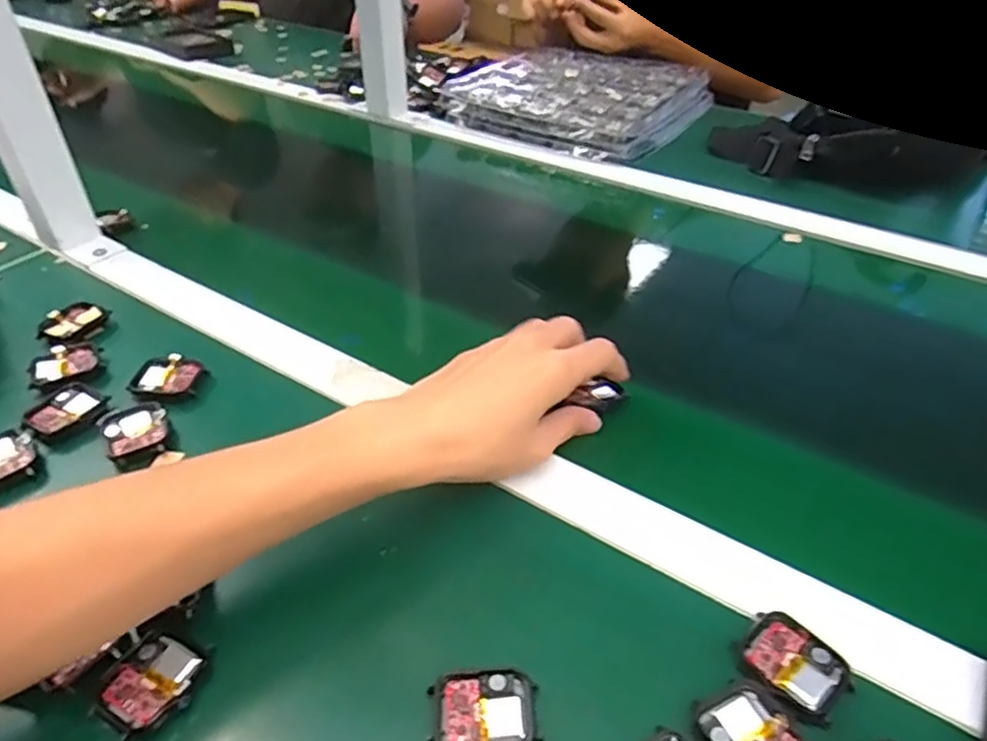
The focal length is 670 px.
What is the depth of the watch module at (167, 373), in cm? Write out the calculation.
Endpoints: (134, 375), (206, 374)
True span ≈ 5.0 cm
Apparent span = √((206 − 134)² + (375 − 374)²) = 72 px
Distance from the camera = focal length × true span / apparent span = 670 × 5.0 / 72 = 46.5 cm
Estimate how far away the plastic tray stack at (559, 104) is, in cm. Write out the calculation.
Endpoints: (443, 83), (704, 114)
True span ≈ 35.5 cm
Apparent span = √((704 − 443)² + (114 − 83)²) = 263 px
Distance from the camera = focal length × true span / apparent span = 670 × 35.5 / 263 = 90.4 cm
